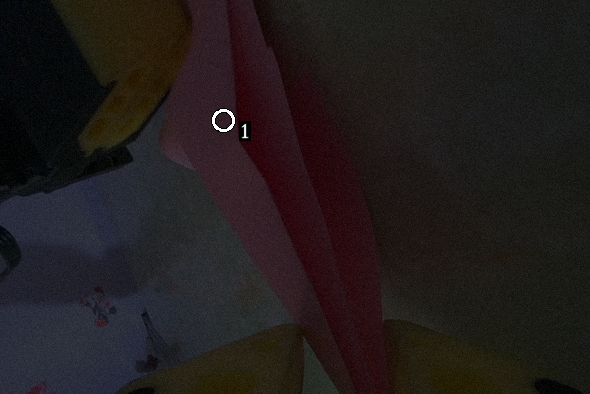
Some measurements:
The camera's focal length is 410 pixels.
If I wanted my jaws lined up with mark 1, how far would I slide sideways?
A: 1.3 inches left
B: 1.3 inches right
A: 1.3 inches left
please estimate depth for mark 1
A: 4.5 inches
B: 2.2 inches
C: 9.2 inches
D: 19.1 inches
A: 4.5 inches
